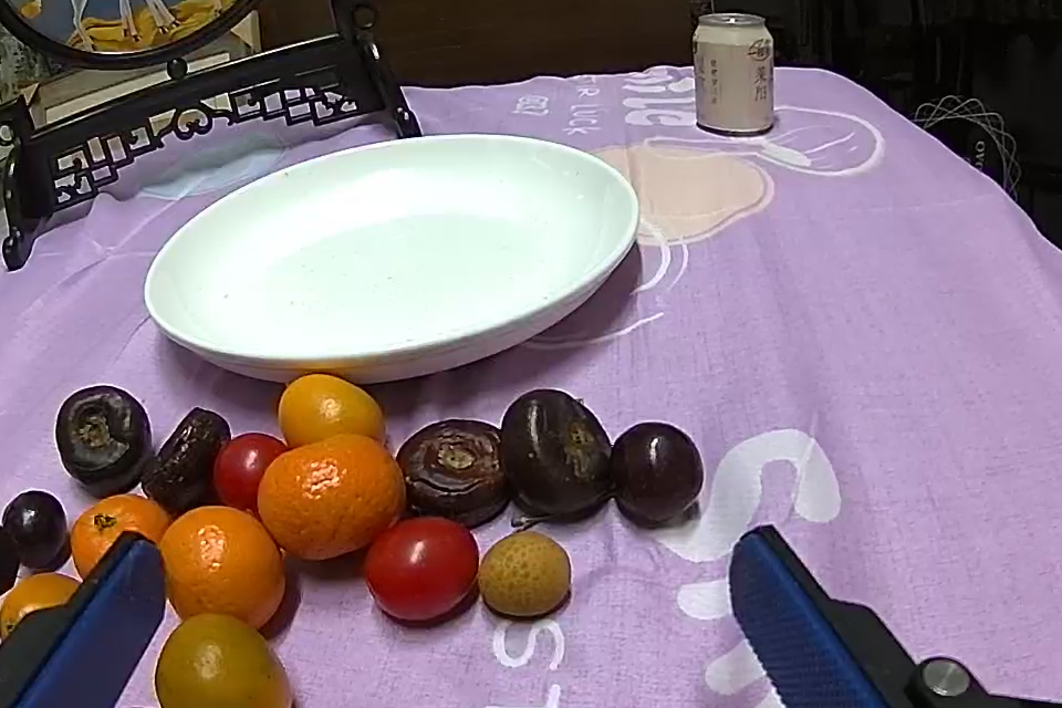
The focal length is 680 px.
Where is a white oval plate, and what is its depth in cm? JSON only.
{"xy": [402, 256], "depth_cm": 37.4}
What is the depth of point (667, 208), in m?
0.38
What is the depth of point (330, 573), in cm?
20.8
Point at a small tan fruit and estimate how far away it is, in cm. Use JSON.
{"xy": [524, 575], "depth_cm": 17.6}
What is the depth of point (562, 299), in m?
0.26
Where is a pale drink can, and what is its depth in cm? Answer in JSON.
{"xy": [733, 45], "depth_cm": 44.6}
